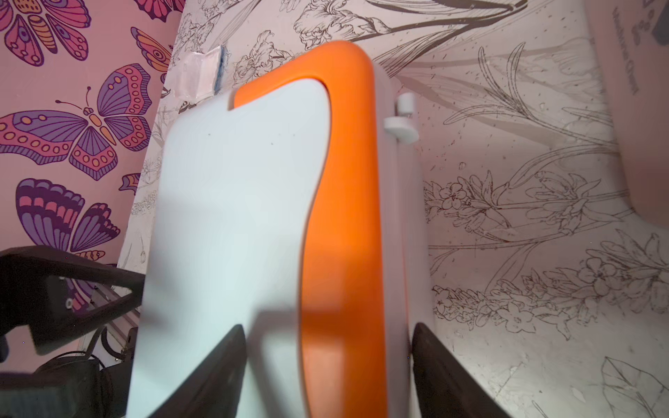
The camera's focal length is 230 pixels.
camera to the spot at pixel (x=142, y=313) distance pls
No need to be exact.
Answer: 139 mm
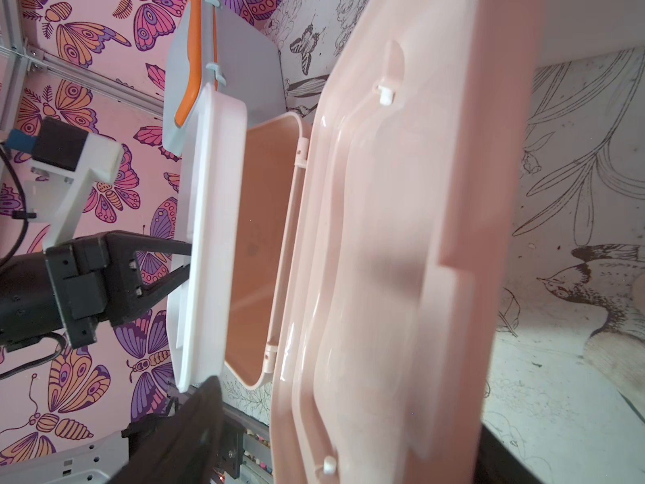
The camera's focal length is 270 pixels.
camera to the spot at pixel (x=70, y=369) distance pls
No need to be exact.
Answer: 615 mm
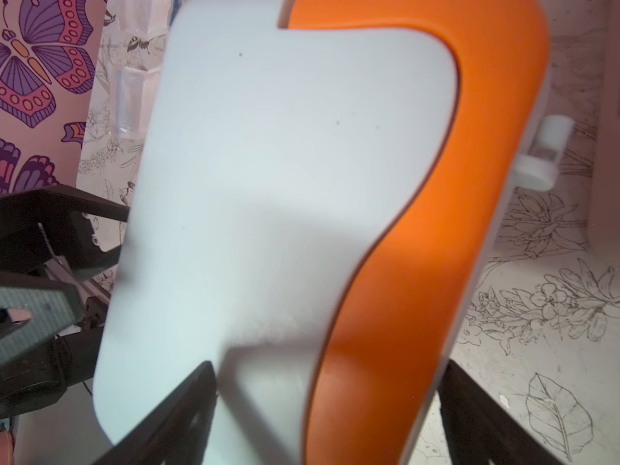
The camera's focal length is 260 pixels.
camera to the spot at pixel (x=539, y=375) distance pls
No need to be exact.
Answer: 169 mm
